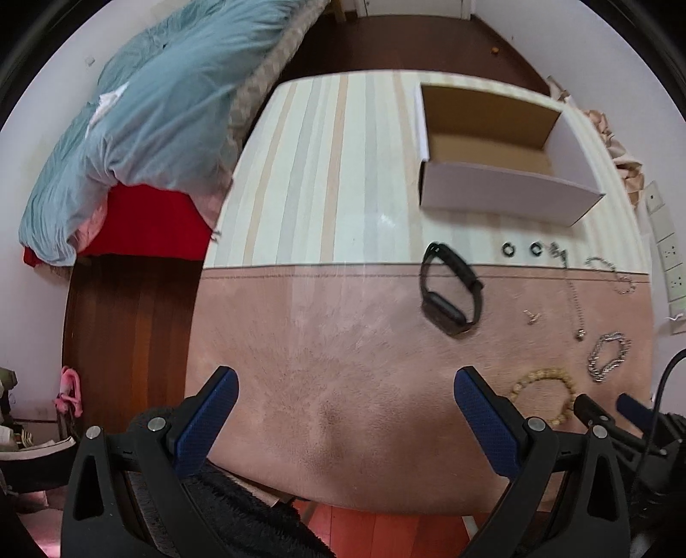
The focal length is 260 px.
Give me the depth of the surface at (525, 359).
~7.3 inches
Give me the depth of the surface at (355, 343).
~8.6 inches
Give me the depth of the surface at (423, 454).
~7.2 inches
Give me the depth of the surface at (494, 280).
~8.2 inches
